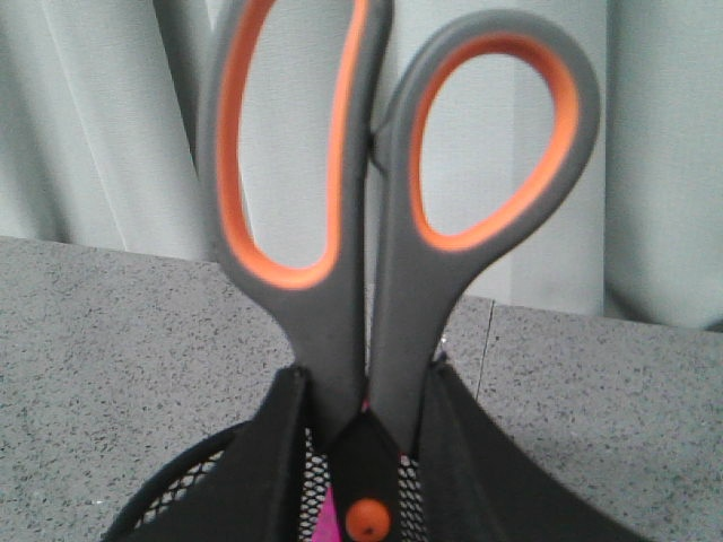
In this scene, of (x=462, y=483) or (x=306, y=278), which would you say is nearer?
(x=462, y=483)

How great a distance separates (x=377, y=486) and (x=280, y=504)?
0.156 ft

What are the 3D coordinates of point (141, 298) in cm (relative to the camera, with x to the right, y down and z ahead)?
(-15.4, 2.7, 38.2)

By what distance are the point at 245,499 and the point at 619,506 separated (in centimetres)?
21.8

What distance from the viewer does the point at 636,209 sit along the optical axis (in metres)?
0.350

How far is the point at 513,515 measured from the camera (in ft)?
0.210

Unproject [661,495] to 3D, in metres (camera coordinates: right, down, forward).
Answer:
(0.127, 0.101, 0.239)

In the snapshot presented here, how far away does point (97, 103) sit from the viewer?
0.366 m

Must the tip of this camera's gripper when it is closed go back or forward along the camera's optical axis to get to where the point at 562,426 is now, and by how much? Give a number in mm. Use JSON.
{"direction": "forward", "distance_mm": 157}

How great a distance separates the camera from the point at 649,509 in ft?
0.763

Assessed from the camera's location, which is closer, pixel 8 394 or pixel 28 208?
pixel 8 394

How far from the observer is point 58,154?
45.8 cm

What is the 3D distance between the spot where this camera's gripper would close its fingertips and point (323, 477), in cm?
3.5

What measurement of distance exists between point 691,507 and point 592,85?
20.5 cm

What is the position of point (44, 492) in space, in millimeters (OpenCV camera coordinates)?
(-142, 104, 247)

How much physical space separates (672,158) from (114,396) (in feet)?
1.128

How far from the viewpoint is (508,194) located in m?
0.324

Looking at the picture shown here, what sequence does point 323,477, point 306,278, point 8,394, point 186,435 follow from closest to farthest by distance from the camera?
point 306,278, point 323,477, point 186,435, point 8,394

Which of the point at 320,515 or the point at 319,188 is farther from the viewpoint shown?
the point at 319,188

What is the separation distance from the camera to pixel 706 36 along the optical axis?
0.295 m

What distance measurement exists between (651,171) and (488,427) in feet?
0.998

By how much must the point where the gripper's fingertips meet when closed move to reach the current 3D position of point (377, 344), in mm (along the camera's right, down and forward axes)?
(2, -14, 0)

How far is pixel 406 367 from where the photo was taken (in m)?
0.117

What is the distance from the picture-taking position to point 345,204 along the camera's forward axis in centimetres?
11.0

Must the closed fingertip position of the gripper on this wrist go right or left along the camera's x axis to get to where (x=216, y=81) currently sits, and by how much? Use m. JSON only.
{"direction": "left", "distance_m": 0.030}

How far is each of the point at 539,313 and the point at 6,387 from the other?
1.035ft

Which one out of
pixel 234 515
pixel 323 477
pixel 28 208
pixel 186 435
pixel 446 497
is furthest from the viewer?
pixel 28 208
